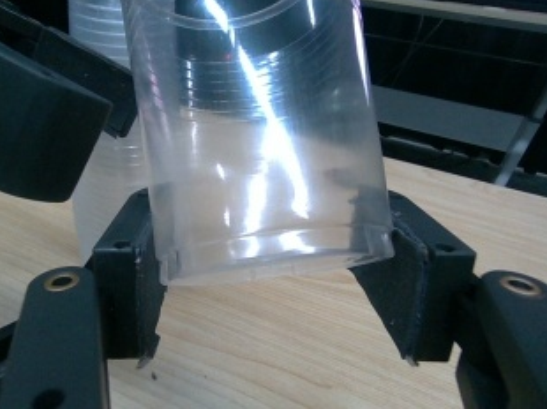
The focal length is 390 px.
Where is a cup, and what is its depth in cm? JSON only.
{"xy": [267, 152], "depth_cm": 7.3}
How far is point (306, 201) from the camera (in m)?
0.072
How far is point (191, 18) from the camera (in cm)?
7.4
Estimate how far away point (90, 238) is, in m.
0.228
